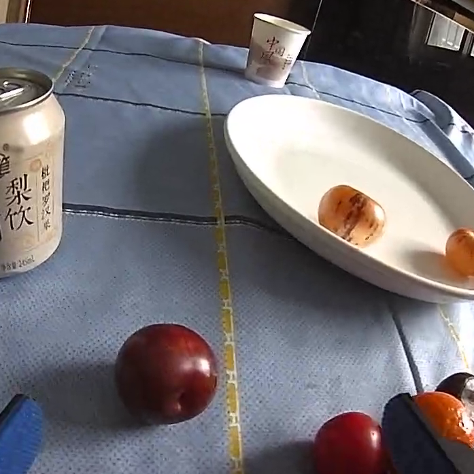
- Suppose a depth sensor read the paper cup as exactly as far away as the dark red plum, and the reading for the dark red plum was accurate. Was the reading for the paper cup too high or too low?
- too low
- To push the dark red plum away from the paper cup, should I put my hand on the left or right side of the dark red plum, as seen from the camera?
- right
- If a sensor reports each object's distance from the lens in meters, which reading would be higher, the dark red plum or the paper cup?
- the paper cup
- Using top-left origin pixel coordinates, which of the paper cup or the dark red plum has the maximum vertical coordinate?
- the dark red plum
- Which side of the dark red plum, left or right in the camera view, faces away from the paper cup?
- left
